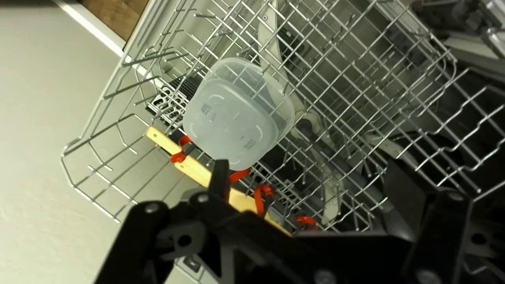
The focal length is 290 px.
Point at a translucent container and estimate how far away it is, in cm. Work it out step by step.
Pixel: (239, 115)
Endpoints: (206, 152), (270, 75)
Span in pixels = √((270 − 206)² + (152 − 75)²) = 100 px
Physical span ≈ 16.0 cm
Distance = focal length × physical span ÷ span in pixels = 290 × 16.0 ÷ 100 = 46.4 cm
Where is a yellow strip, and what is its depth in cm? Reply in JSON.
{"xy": [190, 167], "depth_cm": 58.1}
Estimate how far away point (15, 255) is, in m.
0.45
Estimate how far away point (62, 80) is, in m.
0.78
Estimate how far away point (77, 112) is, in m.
0.73
